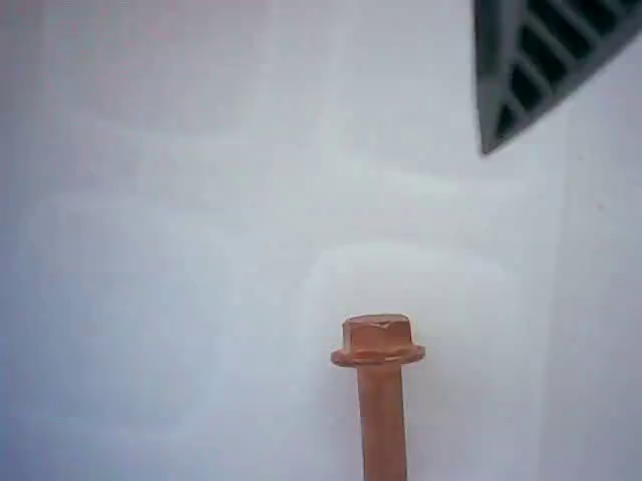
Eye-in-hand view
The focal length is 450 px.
(1) Give the depth of point (640, 242) relative to the camera.
Solution: The distance from the camera to point (640, 242) is 0.219 metres.
